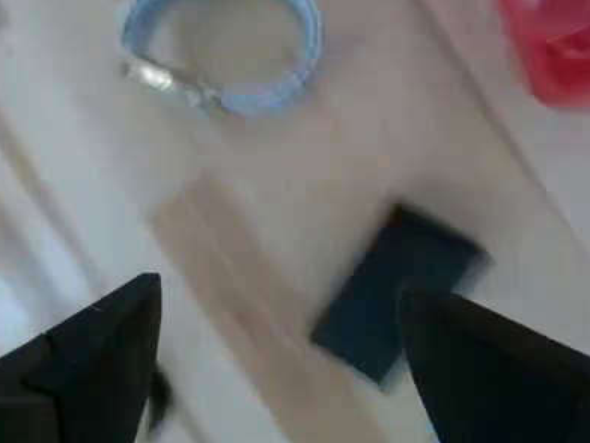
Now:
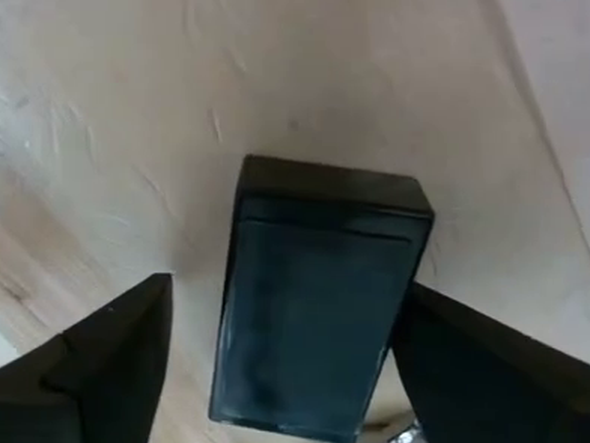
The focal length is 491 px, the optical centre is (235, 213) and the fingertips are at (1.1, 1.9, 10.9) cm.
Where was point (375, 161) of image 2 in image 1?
[461, 221]
